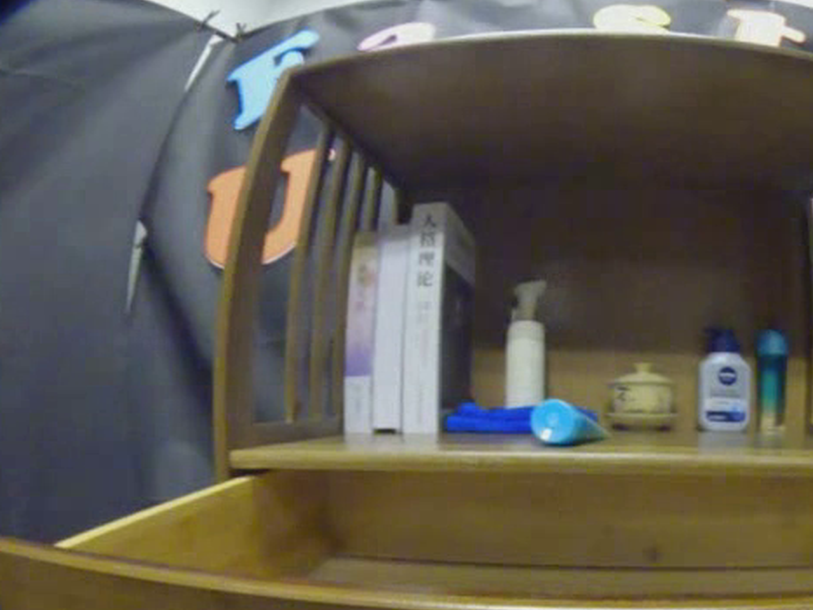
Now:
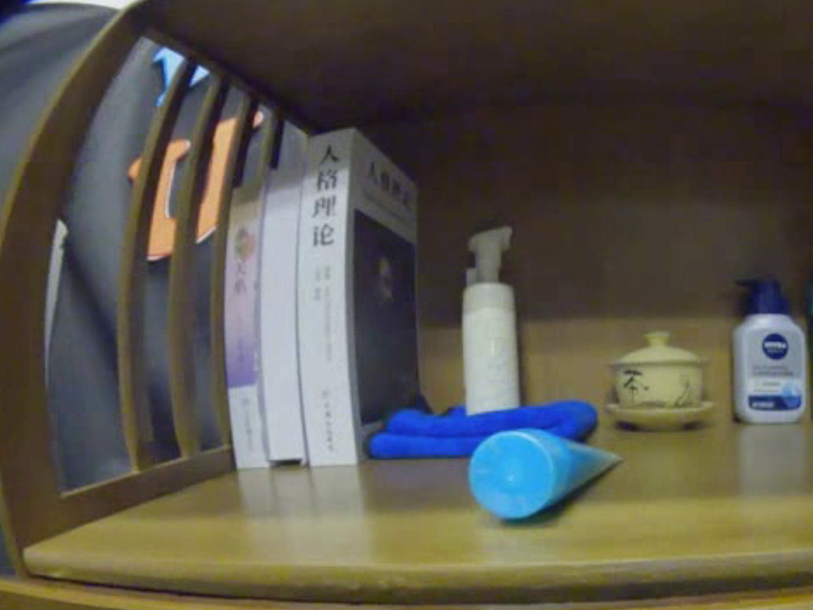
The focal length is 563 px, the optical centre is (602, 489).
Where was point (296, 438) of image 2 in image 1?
[395, 414]
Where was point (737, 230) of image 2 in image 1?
[707, 289]
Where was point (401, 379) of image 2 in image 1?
[460, 383]
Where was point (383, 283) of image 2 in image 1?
[456, 315]
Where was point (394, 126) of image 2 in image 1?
[463, 193]
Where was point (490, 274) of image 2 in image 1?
[528, 314]
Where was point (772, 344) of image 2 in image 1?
[725, 374]
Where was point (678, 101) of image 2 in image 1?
[673, 187]
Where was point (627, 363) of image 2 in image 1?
[620, 382]
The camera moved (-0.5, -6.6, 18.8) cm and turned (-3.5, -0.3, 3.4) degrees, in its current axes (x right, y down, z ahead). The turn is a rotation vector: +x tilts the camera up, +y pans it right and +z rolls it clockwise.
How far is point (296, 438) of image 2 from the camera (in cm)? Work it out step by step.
In image 1: (395, 414)
Lens distortion: too large to triangulate
Estimated depth: about 33.9 cm
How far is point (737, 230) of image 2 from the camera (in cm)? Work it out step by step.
In image 1: (707, 289)
Lens distortion: too large to triangulate
Estimated depth: about 44.6 cm
